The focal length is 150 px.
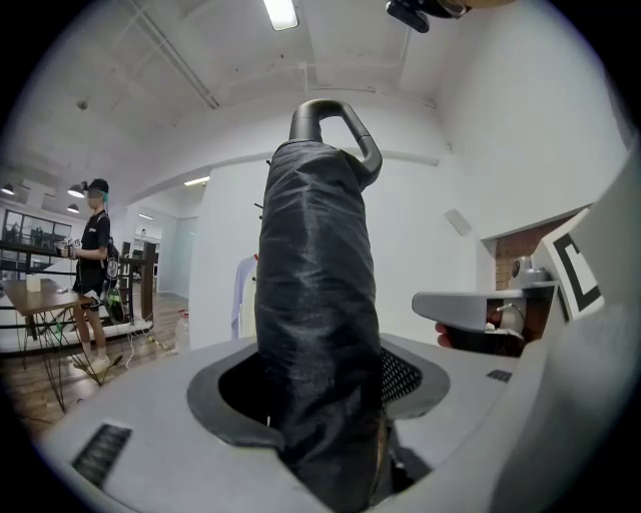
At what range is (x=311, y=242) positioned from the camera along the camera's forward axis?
0.213ft

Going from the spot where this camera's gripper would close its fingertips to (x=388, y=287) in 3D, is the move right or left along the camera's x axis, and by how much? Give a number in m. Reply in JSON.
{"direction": "right", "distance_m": 0.469}

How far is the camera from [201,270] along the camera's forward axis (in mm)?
1264

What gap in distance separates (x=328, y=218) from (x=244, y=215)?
4.650 feet

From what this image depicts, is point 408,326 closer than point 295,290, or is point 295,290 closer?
point 295,290

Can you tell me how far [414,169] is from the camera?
110.1cm

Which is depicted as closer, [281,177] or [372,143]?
[281,177]

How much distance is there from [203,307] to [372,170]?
5.678ft

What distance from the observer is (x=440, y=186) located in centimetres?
105.0

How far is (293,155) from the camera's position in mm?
81

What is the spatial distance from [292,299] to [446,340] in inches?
6.59

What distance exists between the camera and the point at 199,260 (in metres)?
1.279

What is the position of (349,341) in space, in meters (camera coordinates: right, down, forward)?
(0.013, 0.039, 0.064)

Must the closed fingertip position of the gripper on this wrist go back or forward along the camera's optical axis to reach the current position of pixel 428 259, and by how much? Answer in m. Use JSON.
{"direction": "forward", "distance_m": 0.902}

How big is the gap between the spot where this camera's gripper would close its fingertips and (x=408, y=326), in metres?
1.155

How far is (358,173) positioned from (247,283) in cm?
89.6

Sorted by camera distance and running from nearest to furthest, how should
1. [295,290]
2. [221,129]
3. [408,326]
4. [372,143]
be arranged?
[295,290], [372,143], [408,326], [221,129]

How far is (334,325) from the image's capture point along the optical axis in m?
0.061

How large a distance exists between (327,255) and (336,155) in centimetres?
5.9

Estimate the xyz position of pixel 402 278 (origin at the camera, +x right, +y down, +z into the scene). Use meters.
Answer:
(0.586, 0.160, 1.021)

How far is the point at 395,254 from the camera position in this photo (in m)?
1.049

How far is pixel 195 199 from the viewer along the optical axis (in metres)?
3.349

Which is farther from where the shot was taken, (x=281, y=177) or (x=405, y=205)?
(x=405, y=205)

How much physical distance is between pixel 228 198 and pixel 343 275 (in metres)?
1.654

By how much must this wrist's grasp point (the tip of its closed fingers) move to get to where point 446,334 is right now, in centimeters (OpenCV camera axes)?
(12.1, 2.8, 1.0)

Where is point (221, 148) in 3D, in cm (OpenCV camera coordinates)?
(-119.5, -128.7, 138.7)

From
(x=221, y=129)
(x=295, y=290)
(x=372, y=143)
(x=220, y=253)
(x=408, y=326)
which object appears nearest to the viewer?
(x=295, y=290)
